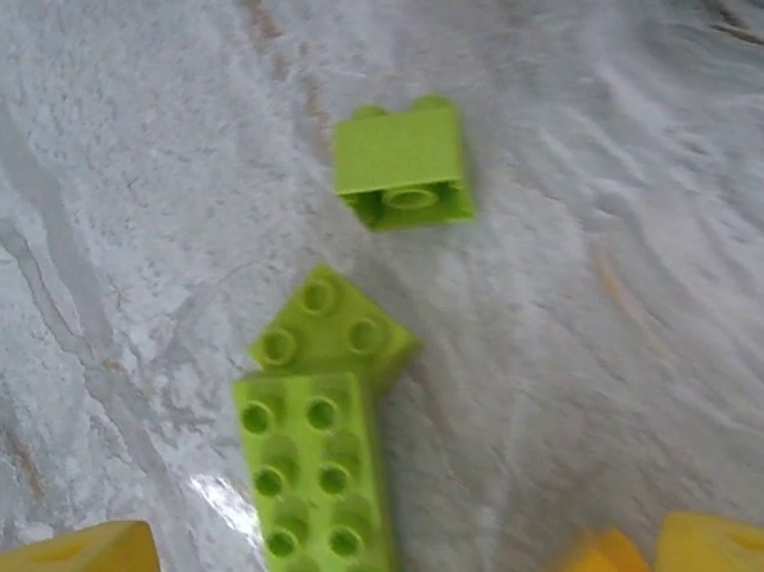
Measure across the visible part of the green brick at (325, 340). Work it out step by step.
Real size ≈ 3.5 cm
Edge pixels: (283, 306), (385, 389)
Apparent size = sqrt((385 - 283)^2 + (389 - 306)^2) = 132 px
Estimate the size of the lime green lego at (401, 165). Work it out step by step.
Real size ≈ 3.1 cm
Edge pixels: (336, 177), (463, 155)
Apparent size = sqrt((463 - 336)^2 + (177 - 155)^2) = 129 px
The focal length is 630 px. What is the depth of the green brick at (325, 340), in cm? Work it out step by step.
Depth = focal length * real size / apparent size = 630 * 3.5 / 132 = 16.7 cm
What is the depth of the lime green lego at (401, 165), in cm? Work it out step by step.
Depth = focal length * real size / apparent size = 630 * 3.1 / 129 = 15.1 cm
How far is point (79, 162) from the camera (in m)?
0.213
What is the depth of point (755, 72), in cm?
16.5
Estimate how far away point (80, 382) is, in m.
0.197
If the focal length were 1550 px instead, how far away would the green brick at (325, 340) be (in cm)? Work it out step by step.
Depth = focal length * real size / apparent size = 1550 * 3.5 / 132 = 41.1 cm
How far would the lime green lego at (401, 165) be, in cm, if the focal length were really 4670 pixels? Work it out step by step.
Depth = focal length * real size / apparent size = 4670 * 3.1 / 129 = 112.2 cm
